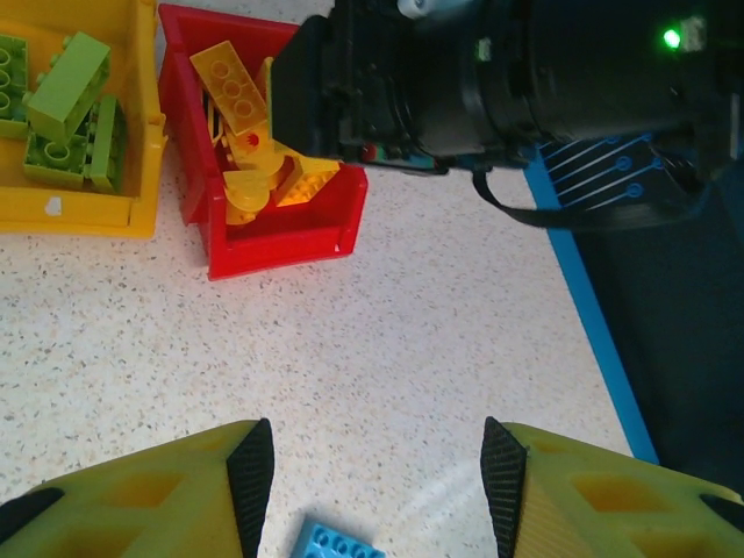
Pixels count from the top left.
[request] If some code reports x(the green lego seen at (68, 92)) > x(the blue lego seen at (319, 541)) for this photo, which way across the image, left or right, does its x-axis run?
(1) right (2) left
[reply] 2
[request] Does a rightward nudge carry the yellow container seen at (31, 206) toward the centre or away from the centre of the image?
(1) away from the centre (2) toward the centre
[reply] 2
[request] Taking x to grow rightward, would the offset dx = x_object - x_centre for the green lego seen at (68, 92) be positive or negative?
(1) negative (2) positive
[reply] 1
